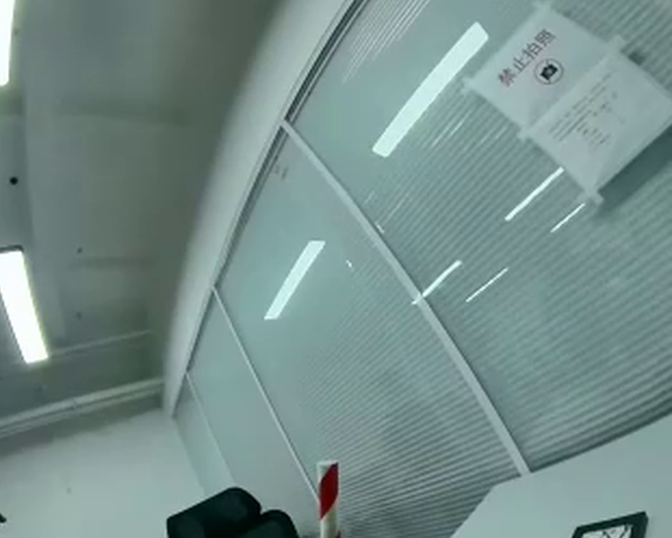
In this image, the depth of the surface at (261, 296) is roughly 1.7 m.
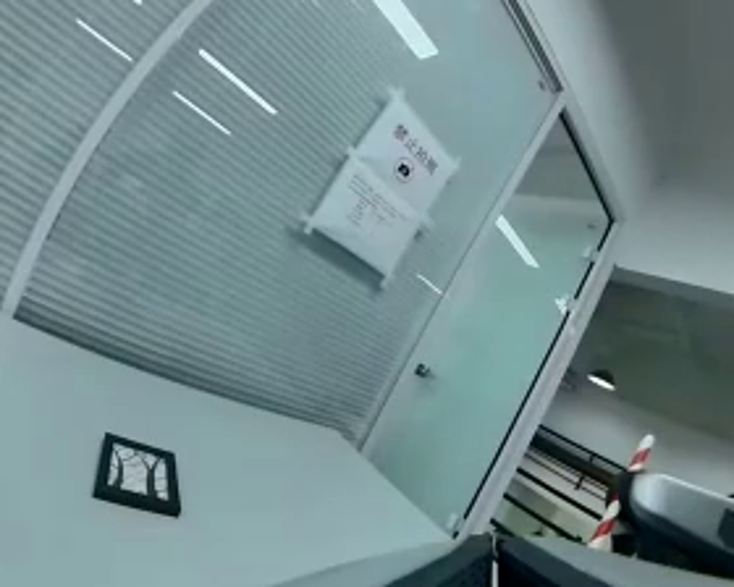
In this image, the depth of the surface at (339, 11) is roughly 1.0 m.
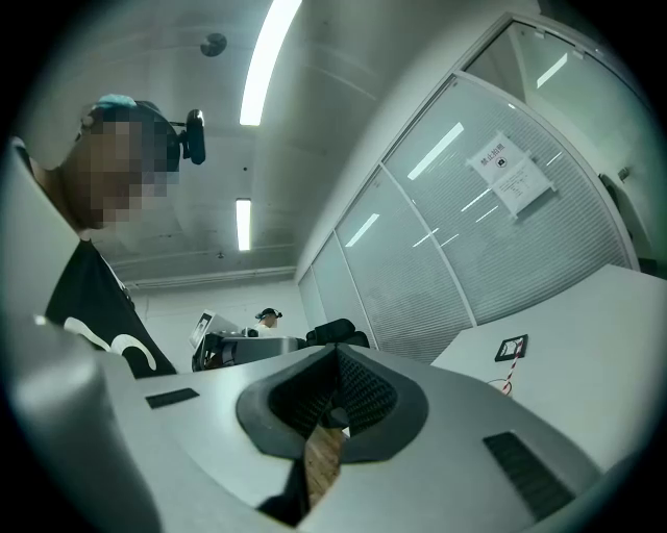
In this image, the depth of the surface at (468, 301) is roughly 0.9 m.
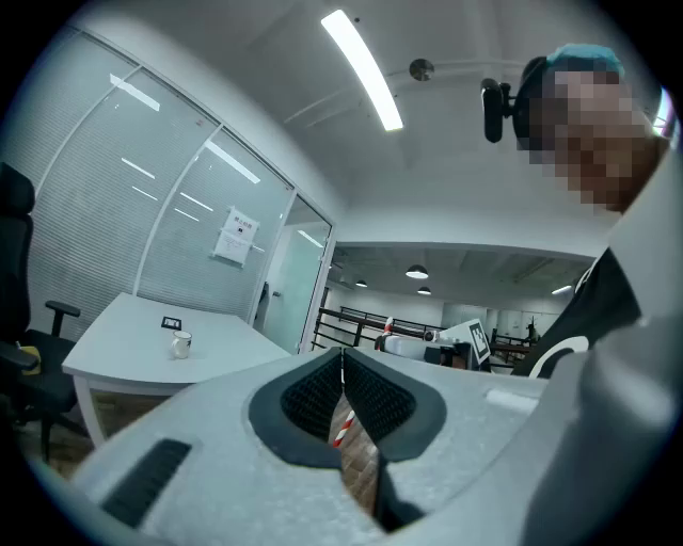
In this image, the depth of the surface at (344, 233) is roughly 2.7 m.
